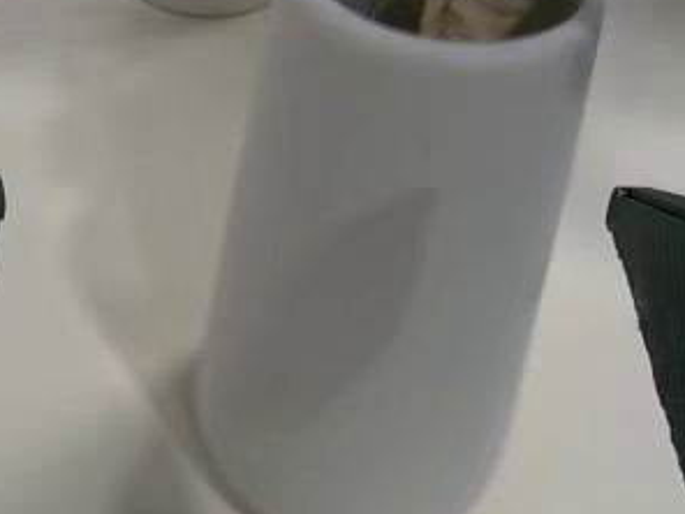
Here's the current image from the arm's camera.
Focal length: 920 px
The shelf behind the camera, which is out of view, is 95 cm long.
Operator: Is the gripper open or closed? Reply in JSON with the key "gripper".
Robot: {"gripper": "open"}
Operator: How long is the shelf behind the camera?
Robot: The shelf is 95 cm long.
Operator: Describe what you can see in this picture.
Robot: A tall, smooth, pale grey container with an open top stands on a whitish surface, with something light-coloured visible inside it. A dark, ridged gripper finger comes in from the right edge, and the bottom of another pale object shows at the top left. Soft shadows fall on the surface and on the container.
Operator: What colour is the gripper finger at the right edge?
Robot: Black or very dark grey
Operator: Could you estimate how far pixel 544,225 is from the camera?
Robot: 18.3 centimetres
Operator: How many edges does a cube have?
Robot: A cube has 12 edges.
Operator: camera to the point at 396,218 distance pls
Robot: 16.9 centimetres
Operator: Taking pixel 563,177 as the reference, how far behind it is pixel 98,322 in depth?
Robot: 7.1 centimetres
